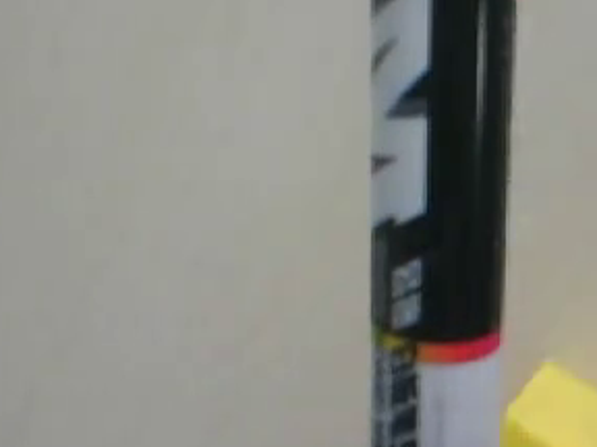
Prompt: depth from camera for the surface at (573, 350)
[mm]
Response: Around 320 mm

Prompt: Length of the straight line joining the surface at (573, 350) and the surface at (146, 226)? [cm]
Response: Around 16.3 cm

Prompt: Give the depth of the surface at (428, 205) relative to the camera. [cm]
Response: Around 9.8 cm

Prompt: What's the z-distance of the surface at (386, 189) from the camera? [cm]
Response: Around 10.0 cm

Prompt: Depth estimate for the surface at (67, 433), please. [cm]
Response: Around 41.9 cm

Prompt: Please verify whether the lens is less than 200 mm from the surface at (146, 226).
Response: No

